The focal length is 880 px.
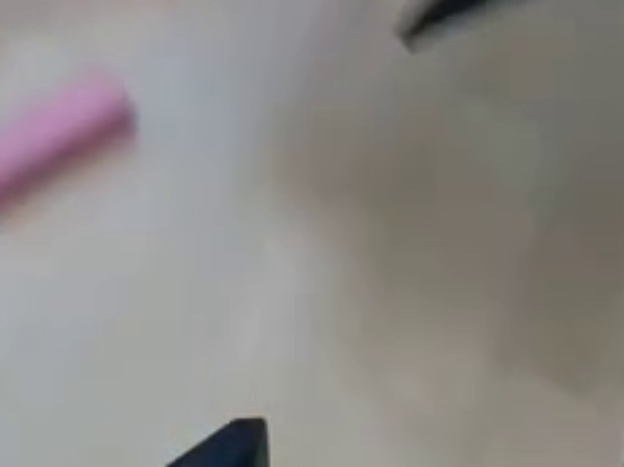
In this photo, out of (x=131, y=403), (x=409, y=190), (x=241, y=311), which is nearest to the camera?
(x=131, y=403)

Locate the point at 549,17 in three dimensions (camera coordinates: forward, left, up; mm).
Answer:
(449, -121, 109)

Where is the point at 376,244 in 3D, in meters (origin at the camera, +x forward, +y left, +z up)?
(0.354, -0.027, -0.005)

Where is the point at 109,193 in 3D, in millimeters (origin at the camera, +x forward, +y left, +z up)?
(349, 79, 15)

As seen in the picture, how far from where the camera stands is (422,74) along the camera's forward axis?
16.26 inches

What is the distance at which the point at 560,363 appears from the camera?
333mm

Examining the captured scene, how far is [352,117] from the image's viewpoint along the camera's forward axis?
39.1 cm

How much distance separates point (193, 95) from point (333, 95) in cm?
6.2

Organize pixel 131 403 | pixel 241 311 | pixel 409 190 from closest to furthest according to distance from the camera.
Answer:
pixel 131 403 < pixel 241 311 < pixel 409 190

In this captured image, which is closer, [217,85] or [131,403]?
[131,403]

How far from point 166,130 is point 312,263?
3.38 inches

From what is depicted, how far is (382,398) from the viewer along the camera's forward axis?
0.31m

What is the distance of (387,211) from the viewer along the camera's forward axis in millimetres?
364

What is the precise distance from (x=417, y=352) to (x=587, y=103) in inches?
6.60

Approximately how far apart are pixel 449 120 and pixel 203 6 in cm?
12.6

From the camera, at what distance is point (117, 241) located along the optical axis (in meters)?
0.34

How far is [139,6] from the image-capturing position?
412 millimetres

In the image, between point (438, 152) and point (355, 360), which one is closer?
point (355, 360)

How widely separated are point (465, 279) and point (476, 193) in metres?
0.04

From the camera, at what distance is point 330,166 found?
1.227ft

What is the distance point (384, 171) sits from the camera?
1.234 ft

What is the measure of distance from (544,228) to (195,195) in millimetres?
147

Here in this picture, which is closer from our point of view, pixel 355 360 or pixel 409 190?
pixel 355 360
